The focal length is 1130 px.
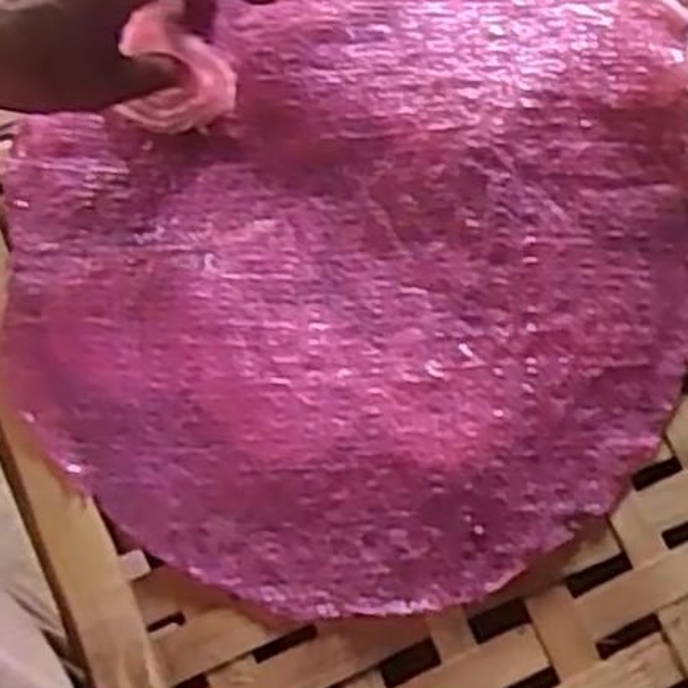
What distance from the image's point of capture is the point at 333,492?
49.1cm

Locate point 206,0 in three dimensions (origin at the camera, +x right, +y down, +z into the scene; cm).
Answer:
(-6.2, -15.5, 50.8)

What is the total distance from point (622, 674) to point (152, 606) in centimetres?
19.7

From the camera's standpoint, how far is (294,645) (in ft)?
1.571

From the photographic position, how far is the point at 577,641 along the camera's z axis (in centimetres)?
48.0

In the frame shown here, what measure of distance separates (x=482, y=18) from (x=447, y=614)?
0.281 metres

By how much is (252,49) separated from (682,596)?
0.319 m

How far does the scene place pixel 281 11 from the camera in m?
0.541

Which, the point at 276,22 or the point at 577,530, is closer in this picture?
the point at 577,530

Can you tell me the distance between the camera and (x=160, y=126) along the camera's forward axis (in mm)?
547

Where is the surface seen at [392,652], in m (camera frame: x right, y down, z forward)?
(0.020, 0.128, 0.479)

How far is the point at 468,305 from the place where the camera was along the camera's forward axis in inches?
20.06

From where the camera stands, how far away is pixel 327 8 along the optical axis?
54.4 cm

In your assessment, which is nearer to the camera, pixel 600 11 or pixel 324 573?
pixel 324 573

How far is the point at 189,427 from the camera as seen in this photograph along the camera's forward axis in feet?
1.638

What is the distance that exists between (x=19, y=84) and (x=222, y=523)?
0.203 meters

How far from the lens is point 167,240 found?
20.82 inches

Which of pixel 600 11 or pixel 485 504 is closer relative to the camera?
pixel 485 504

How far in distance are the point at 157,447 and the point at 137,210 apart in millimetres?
115

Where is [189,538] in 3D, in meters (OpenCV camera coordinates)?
(-0.065, 0.081, 0.489)

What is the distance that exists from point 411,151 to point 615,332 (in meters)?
0.126
